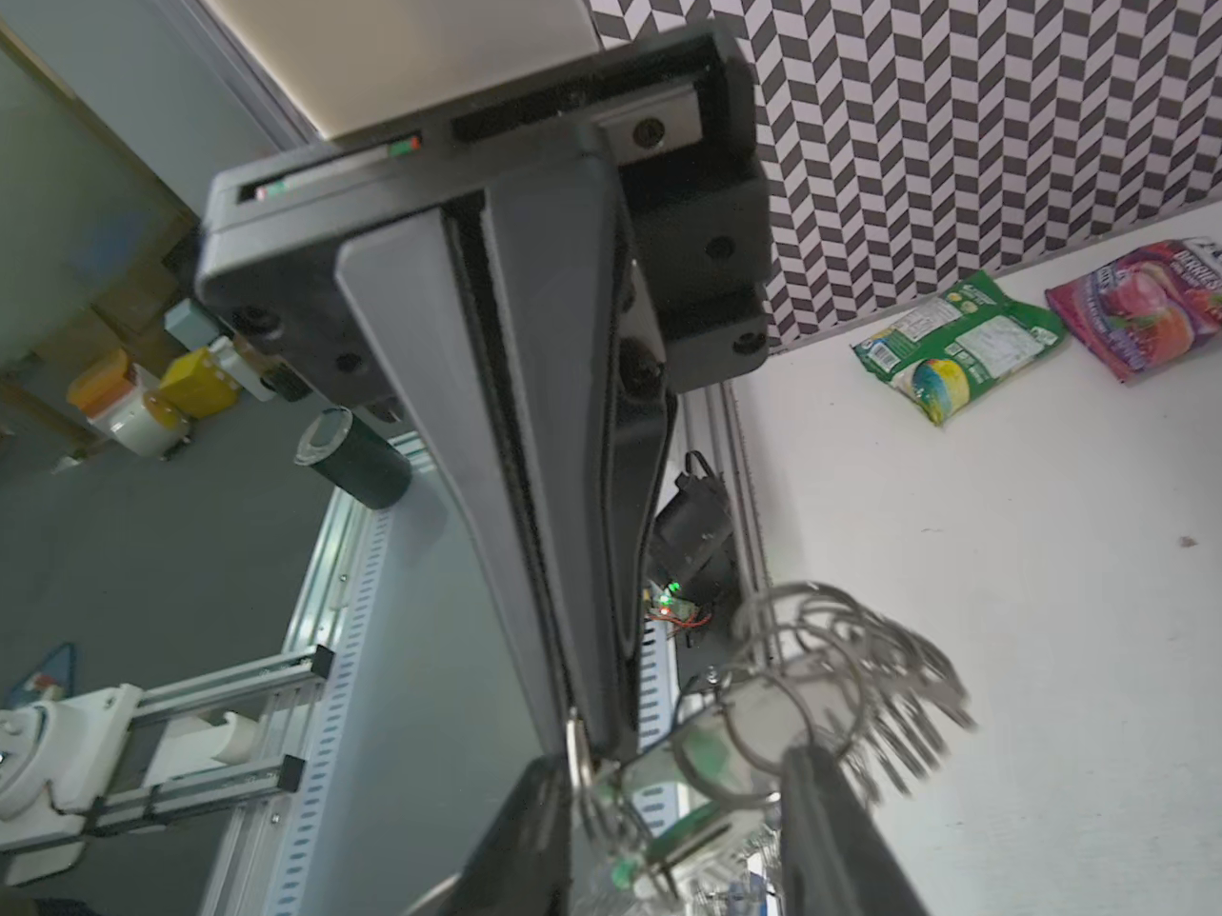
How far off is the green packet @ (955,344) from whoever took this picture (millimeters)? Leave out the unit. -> 643
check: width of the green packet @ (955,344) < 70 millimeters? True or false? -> False.
